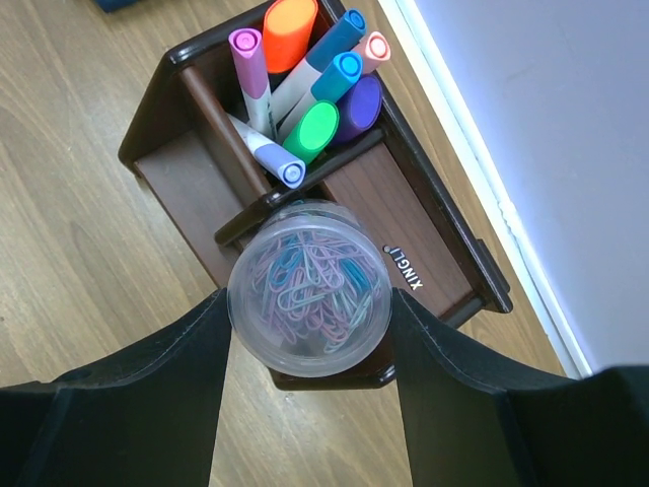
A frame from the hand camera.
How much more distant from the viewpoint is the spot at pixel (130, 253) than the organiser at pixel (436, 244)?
0.080 meters
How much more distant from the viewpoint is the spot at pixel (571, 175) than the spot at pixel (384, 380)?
0.124 meters
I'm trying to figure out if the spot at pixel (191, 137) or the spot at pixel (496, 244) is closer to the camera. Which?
the spot at pixel (191, 137)
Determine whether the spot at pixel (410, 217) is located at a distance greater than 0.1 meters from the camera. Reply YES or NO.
YES
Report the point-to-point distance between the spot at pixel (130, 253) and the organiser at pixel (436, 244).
0.216 meters
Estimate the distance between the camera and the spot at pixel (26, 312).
0.269 meters
